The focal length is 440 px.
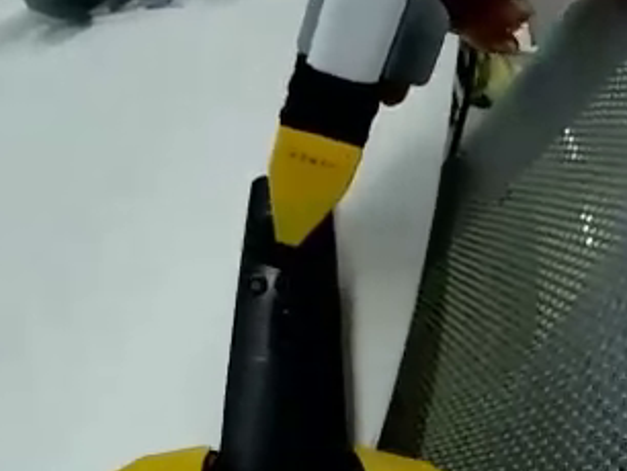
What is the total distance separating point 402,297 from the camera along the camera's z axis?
0.553 ft

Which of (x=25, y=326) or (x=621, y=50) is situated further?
(x=25, y=326)

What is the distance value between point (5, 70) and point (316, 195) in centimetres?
44.4

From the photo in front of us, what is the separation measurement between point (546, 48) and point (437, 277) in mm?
125

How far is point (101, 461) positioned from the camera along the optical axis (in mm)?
117

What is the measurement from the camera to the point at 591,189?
12.7 cm

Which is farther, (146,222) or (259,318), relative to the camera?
(146,222)

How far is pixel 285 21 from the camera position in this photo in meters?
0.41

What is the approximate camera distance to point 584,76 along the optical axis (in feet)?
0.46

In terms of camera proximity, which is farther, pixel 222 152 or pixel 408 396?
pixel 222 152

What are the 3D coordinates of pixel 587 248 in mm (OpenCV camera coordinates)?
(89, 4, 121)

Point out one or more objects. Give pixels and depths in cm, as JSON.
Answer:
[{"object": "remote", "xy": [281, 383], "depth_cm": 12.2}]

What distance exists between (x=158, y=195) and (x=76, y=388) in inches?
4.27

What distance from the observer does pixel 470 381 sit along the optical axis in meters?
0.14

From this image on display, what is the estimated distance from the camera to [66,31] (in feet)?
1.43

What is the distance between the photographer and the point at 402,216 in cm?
20.3

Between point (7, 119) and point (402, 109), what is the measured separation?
0.31 meters

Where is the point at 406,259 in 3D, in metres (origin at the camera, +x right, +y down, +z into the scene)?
(0.040, 0.010, 0.184)
